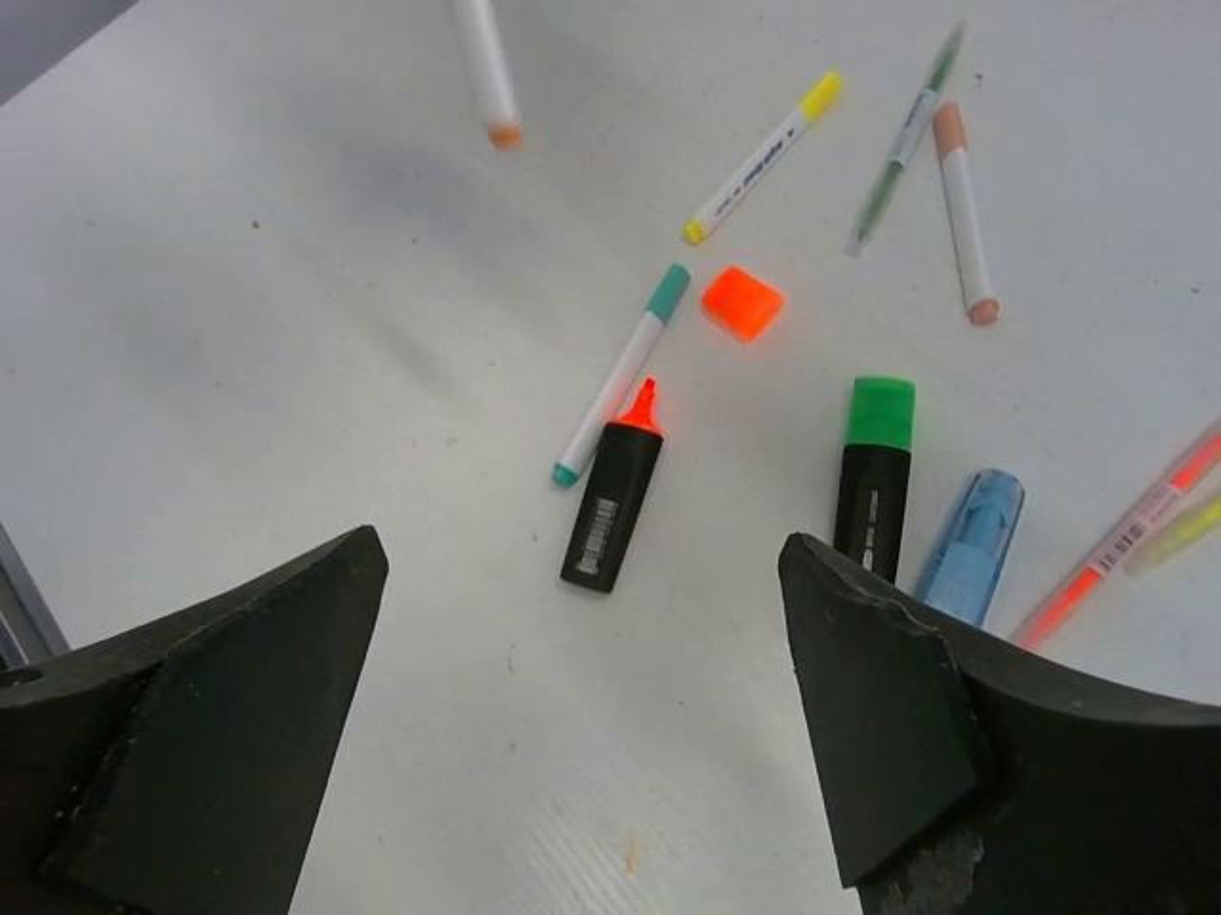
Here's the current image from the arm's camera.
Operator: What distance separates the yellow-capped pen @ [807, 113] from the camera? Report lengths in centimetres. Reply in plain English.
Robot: The distance between the lens and the yellow-capped pen @ [807, 113] is 39.0 cm.
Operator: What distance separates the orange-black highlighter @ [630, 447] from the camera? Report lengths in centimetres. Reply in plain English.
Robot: The distance between the lens and the orange-black highlighter @ [630, 447] is 32.9 cm.
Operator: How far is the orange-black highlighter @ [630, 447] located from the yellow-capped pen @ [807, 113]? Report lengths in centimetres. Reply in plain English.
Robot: Between the orange-black highlighter @ [630, 447] and the yellow-capped pen @ [807, 113], the distance is 21.0 cm.
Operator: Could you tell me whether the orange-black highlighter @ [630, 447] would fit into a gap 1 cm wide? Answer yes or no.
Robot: No
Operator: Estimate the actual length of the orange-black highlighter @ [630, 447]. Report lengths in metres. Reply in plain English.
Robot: The longest visible dimension of the orange-black highlighter @ [630, 447] is 0.099 m.
